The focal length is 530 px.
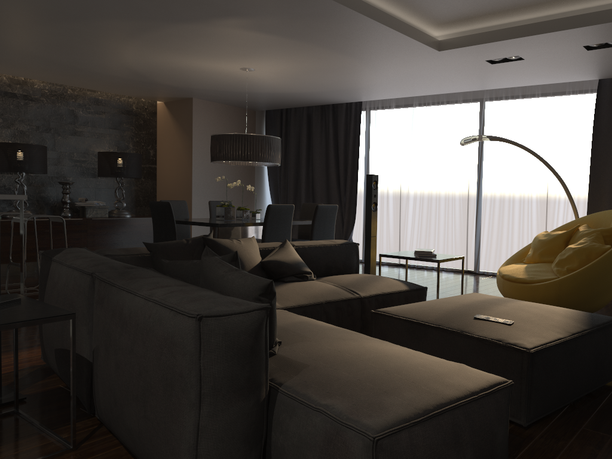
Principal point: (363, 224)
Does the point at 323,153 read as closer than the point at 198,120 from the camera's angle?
No

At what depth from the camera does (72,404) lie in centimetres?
211

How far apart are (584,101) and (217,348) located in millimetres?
6293

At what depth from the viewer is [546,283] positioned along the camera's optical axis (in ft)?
14.3

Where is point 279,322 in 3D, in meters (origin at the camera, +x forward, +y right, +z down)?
(2.59, -0.42, 0.48)

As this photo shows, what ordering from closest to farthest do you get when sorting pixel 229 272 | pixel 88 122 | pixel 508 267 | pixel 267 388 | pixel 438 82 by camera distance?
pixel 267 388, pixel 229 272, pixel 508 267, pixel 438 82, pixel 88 122

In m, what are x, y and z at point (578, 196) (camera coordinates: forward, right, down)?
(6.73, 2.74, -0.36)

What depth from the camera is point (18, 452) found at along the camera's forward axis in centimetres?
210

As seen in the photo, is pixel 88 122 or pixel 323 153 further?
pixel 323 153

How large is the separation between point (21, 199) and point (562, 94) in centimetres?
620

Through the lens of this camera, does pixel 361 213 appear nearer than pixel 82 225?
No

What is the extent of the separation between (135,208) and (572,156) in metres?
6.51

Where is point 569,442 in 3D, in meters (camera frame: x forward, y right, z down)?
(2.30, 0.90, 0.96)

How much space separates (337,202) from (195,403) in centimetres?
700

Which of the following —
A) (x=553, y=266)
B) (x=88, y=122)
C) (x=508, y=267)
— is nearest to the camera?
(x=553, y=266)

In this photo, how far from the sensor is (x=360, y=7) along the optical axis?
13.6 ft

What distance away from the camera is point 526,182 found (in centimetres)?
710

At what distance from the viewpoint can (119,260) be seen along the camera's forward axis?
324cm

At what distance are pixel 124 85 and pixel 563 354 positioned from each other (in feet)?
22.0

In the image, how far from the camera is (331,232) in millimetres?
6004

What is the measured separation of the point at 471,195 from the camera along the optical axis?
752cm

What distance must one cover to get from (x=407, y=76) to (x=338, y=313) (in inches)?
148

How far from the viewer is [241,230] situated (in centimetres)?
604
